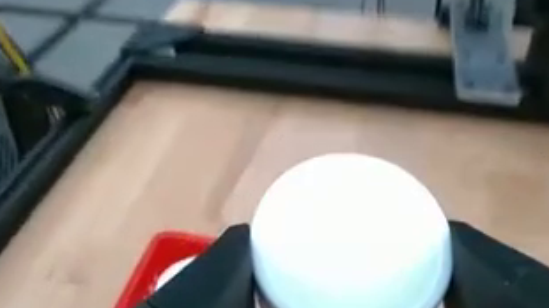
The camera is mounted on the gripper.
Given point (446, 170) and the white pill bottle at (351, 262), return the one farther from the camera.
point (446, 170)
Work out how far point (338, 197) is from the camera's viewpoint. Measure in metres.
approx. 0.099 metres
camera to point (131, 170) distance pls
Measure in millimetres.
approx. 420 millimetres
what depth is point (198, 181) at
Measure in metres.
approx. 0.411 metres
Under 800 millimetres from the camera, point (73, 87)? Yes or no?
yes
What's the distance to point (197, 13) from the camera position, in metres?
approx. 0.620 metres
